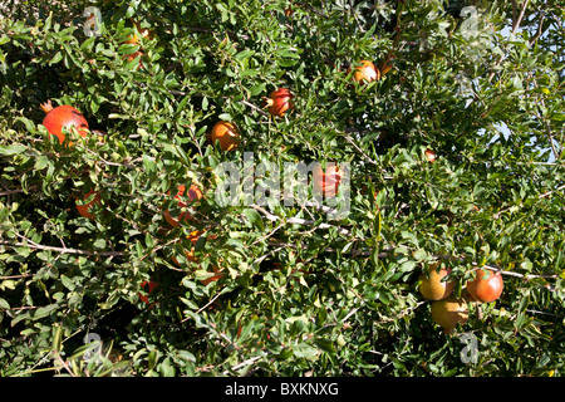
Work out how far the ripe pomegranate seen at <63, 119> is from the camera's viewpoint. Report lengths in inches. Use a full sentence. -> The ripe pomegranate seen at <63, 119> is at a depth of 49.9 inches.
